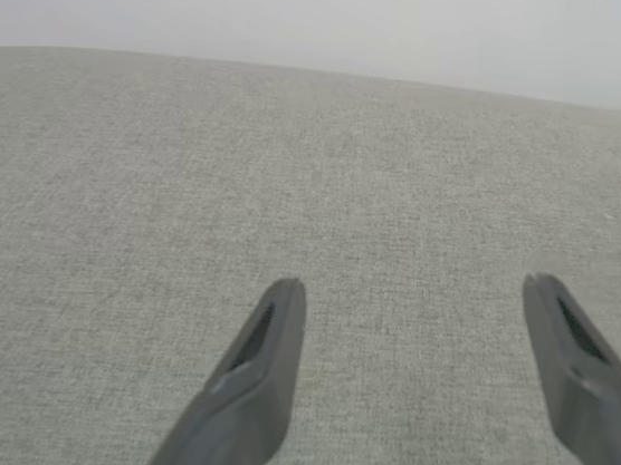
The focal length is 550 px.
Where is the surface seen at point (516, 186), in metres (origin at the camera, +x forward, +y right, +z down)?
(0.267, 0.104, -0.023)

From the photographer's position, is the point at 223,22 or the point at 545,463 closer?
the point at 545,463

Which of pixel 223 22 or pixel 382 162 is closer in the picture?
pixel 382 162

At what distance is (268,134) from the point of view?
0.31m

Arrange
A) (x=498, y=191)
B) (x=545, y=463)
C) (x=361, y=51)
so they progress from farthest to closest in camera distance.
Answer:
(x=361, y=51), (x=498, y=191), (x=545, y=463)

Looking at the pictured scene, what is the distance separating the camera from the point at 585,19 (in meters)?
0.48

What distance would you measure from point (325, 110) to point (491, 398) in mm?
214

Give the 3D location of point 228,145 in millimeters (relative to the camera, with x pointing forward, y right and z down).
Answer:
(301, -42, -46)

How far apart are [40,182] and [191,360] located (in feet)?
0.44

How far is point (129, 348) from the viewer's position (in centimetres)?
19.8

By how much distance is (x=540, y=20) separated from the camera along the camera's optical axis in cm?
48.8

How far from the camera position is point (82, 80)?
1.233ft

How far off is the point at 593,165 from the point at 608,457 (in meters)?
0.26

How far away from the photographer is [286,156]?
0.29 meters

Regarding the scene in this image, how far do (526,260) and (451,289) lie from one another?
0.04 metres

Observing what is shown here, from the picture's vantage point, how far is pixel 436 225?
0.24 metres

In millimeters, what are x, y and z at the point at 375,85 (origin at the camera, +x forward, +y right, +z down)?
(375, 44, -102)

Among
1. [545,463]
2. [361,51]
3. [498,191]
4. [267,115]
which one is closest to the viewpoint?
[545,463]

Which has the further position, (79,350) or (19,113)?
(19,113)

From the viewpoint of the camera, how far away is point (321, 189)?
26.6 cm

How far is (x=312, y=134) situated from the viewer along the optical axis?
312 millimetres

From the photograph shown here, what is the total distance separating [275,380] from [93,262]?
165 mm

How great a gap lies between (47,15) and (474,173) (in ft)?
1.52
